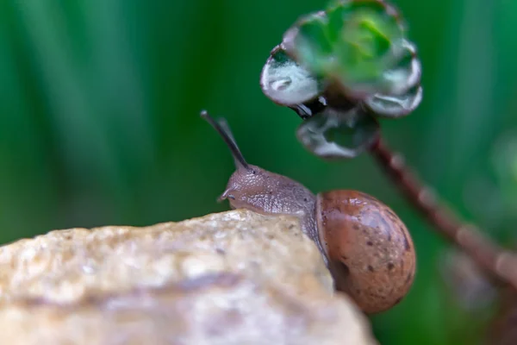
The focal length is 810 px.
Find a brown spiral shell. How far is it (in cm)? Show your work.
Location: (365, 248)
Edge pixels: (334, 191), (395, 304)
Size in the image = √((395 - 334)² + (304 - 191)²) = 128 px
True size ≈ 1.6 cm
Depth = focal length × true size / size in the image = 810 × 1.6 / 128 = 10.1 cm
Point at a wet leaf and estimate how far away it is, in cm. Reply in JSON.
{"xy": [338, 133], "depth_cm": 8.1}
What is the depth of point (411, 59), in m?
0.078
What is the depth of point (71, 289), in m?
0.077
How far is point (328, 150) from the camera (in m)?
0.080
